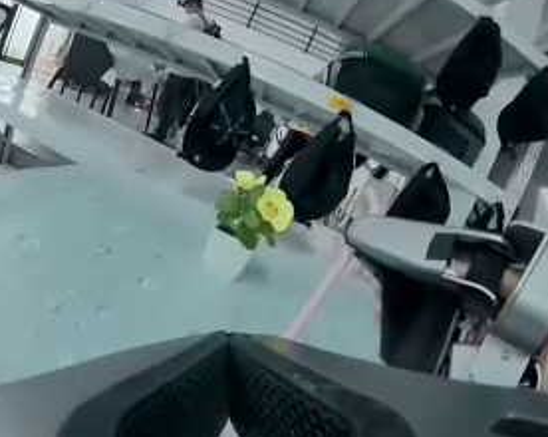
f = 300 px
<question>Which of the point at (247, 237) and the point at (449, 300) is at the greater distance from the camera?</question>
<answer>point at (247, 237)</answer>
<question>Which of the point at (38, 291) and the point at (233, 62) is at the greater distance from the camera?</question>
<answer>point at (233, 62)</answer>
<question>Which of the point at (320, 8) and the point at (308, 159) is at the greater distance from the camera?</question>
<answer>point at (320, 8)</answer>
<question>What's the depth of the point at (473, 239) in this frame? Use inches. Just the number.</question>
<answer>7.1</answer>
